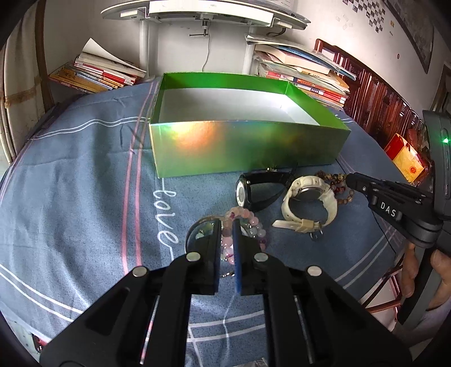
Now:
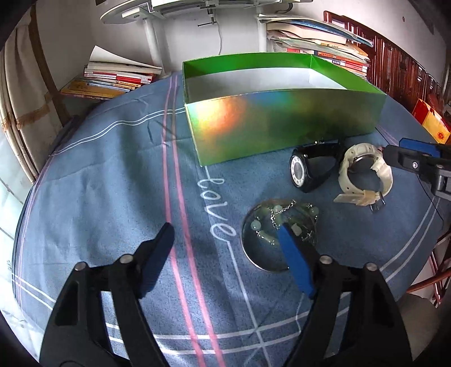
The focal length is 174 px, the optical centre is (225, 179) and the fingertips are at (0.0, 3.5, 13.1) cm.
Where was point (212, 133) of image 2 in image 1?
[172, 151]
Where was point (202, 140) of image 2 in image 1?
[162, 156]
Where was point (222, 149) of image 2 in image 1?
[179, 166]
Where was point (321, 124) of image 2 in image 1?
[278, 153]
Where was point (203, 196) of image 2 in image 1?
[156, 205]
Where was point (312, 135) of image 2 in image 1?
[267, 161]
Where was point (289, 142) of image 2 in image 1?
[242, 166]
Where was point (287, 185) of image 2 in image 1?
[231, 205]
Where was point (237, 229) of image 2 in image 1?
[180, 238]
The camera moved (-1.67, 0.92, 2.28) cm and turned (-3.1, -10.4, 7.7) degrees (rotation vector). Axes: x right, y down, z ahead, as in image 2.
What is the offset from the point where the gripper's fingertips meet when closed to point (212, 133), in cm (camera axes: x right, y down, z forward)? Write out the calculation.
Same point in image 1: (172, 151)
Lens distortion: small
Without the rotation = (172, 151) rotated by (3.1, 10.4, -7.7) degrees = (201, 148)
Parallax in y = 148 - 133 = 15 px
Pixels from centre = 148 - 179 = -31 px
Depth = (focal length * move down - pixels from centre * move ahead) / parallax = (174 * 0.92 - (-31) * 2.28) / 15 = (160.08 - (-70.68)) / 15 = 230.76 / 15 = 15.4 cm
Right of the camera = (x - centre x) * depth / focal length = (212 - 225) * 15.4 / 174 = -1.2 cm
Down from the camera = (y - centre y) * depth / focal length = (133 - 179) * 15.4 / 174 = -4.1 cm
Offset = (right, down, depth) - fingertips = (-1.2, -4.1, 15.4) - (0.0, 3.5, 13.1) = (-1.2, -7.6, 2.3) cm
Would closing now pinch that exact spot? no
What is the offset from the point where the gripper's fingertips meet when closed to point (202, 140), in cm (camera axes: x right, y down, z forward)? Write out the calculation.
Same point in image 1: (162, 156)
Lens distortion: small
Without the rotation = (162, 156) rotated by (3.1, 10.4, -7.7) degrees = (192, 154)
Parallax in y = 154 - 140 = 14 px
Pixels from centre = 154 - 179 = -25 px
Depth = (focal length * move down - pixels from centre * move ahead) / parallax = (174 * 0.92 - (-25) * 2.28) / 14 = (160.08 - (-57)) / 14 = 217.08 / 14 = 15.5 cm
Right of the camera = (x - centre x) * depth / focal length = (202 - 225) * 15.5 / 174 = -2.0 cm
Down from the camera = (y - centre y) * depth / focal length = (140 - 179) * 15.5 / 174 = -3.5 cm
Offset = (right, down, depth) - fingertips = (-2.0, -3.5, 15.5) - (0.0, 3.5, 13.1) = (-2.0, -7.0, 2.4) cm
Would closing now pinch that exact spot? no
